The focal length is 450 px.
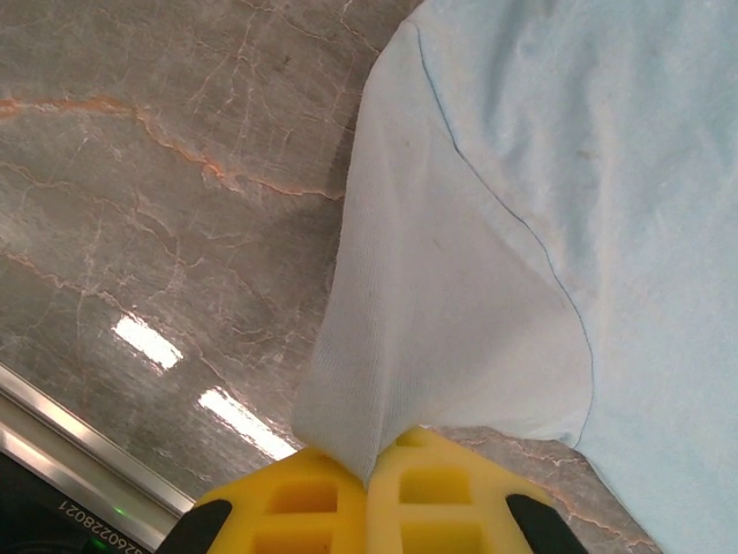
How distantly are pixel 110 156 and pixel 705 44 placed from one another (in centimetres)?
28.1

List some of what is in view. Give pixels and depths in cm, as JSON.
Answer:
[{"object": "light blue cloth", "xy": [462, 299], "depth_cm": 21.5}]

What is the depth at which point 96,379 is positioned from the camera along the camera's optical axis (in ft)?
0.651

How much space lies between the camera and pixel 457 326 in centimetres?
21.2

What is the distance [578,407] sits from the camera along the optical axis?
0.227 meters

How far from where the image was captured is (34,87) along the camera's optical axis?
18.4cm

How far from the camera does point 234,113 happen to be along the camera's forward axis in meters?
0.197

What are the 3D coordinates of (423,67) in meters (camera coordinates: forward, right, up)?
(0.201, 0.027, 0.094)

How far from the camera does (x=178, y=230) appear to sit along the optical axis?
198 millimetres

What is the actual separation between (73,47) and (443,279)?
0.612 ft

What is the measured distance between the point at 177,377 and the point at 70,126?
116 mm

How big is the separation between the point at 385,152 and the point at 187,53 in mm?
95

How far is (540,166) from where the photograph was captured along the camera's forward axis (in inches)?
8.33

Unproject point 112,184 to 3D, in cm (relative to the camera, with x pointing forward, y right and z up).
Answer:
(19.2, -10.7, 4.0)

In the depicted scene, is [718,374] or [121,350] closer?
[121,350]

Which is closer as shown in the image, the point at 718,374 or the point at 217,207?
the point at 217,207

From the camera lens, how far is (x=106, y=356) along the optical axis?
0.198 meters

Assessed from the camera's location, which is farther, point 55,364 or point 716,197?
point 716,197
